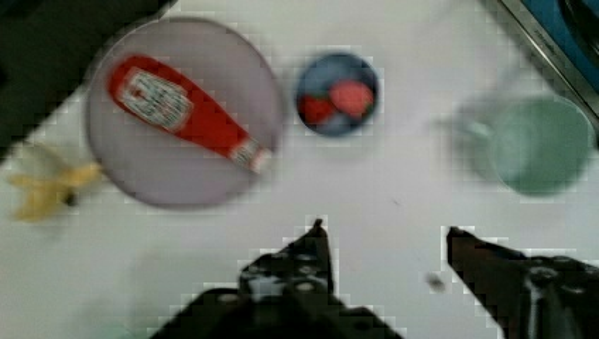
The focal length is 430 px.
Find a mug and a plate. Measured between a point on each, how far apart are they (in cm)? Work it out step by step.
Mug: at (540, 144), depth ~ 58.1 cm
Plate: at (161, 173), depth ~ 57.9 cm
Gap across the image ~ 50.4 cm
Depth gap = 58.1 - 57.9 = 0.2 cm
Distance = sqrt(gap across the image**2 + depth gap**2) = sqrt(50.4**2 + 0.2**2) = 50.4 cm
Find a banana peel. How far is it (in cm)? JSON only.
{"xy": [45, 191], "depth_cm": 55.6}
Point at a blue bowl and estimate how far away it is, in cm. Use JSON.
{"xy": [328, 71], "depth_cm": 58.8}
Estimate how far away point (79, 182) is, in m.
0.568
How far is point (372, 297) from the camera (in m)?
0.584
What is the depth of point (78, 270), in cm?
58.8
